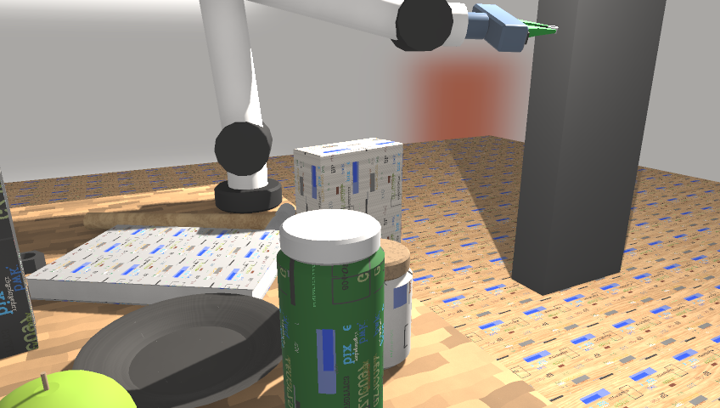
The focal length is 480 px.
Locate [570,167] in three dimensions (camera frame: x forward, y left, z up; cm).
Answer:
(203.2, -88.9, 15.2)

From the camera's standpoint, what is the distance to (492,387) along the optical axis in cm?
37.3

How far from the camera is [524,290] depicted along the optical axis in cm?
222.8

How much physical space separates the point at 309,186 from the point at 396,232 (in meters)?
0.11

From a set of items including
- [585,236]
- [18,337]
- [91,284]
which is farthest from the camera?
[585,236]

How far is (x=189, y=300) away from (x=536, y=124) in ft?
6.22

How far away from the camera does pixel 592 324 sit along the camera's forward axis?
76.60 inches

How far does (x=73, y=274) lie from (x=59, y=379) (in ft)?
0.93

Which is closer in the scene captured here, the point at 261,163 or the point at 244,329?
the point at 244,329

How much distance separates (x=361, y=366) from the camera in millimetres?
293

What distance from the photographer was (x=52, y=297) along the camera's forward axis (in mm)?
508

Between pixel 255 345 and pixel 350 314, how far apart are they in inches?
6.75

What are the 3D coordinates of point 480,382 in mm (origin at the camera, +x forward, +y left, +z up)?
(378, -95, -140)

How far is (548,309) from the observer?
2057 mm

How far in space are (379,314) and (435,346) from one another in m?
0.15

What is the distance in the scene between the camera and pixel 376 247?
0.938ft

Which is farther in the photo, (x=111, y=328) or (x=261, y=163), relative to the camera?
(x=261, y=163)

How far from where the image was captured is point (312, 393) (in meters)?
0.29

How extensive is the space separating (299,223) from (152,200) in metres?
0.65

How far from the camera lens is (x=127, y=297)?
1.633ft

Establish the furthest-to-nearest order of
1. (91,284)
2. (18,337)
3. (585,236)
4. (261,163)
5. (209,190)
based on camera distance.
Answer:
(585,236)
(209,190)
(261,163)
(91,284)
(18,337)

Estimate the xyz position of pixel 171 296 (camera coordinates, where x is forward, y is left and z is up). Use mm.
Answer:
(492, 193, -94)
